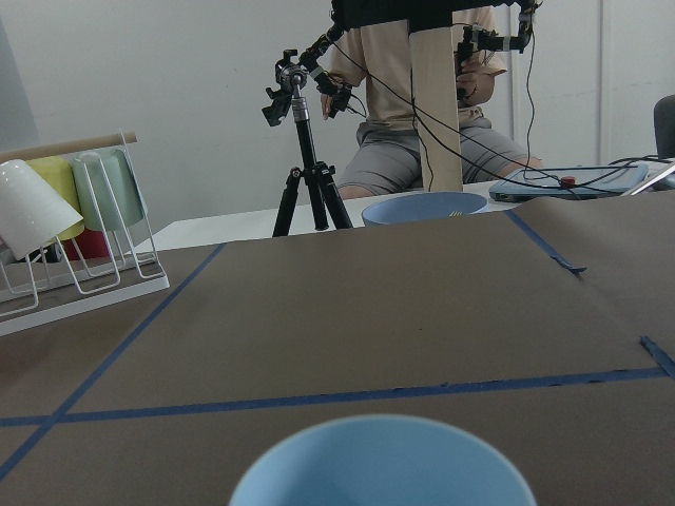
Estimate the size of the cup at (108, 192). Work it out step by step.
Physical span ≈ 9.0 cm
Opposite edges: (98, 149), (117, 229)
Span in pixels = √((117 − 98)² + (229 − 149)²) = 82 px
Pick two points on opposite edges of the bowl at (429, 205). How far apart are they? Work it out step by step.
Physical span ≈ 19.8 cm
Opposite edges: (361, 213), (486, 199)
Span in pixels = √((486 − 361)² + (213 − 199)²) = 126 px
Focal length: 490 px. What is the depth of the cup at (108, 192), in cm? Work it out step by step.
Depth = focal length × physical span ÷ span in pixels = 490 × 9.0 ÷ 82 = 53.8 cm
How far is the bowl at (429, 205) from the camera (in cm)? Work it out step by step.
Depth = focal length × physical span ÷ span in pixels = 490 × 19.8 ÷ 126 = 77.0 cm
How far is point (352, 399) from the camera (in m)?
0.313
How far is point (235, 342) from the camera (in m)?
0.410
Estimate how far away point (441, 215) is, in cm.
84.6
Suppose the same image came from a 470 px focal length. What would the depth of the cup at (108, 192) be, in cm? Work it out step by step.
Depth = focal length × physical span ÷ span in pixels = 470 × 9.0 ÷ 82 = 51.6 cm
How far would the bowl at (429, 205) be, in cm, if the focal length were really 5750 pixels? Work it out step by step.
Depth = focal length × physical span ÷ span in pixels = 5750 × 19.8 ÷ 126 = 903.6 cm
